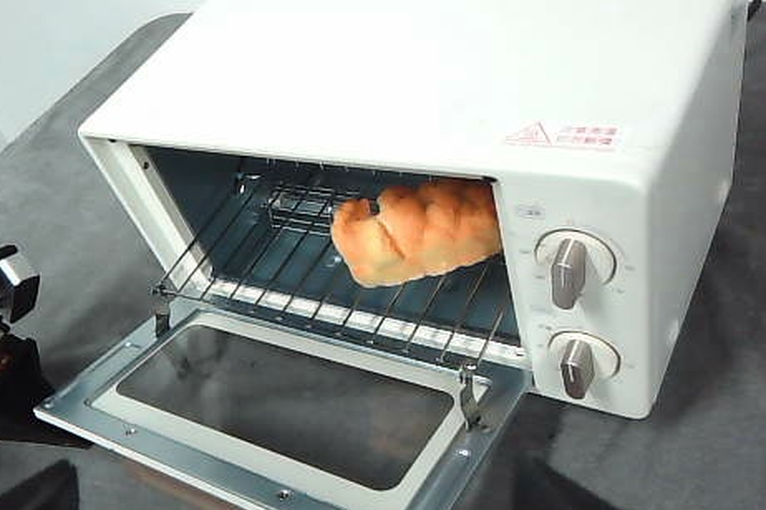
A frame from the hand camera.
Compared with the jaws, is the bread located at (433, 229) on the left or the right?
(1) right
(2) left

(1) right

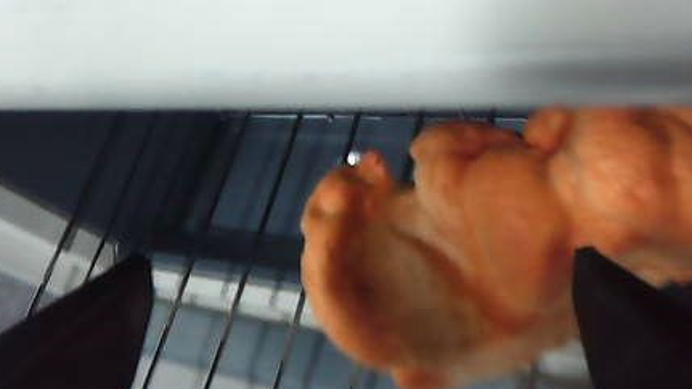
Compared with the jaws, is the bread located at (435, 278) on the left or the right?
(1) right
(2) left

(1) right

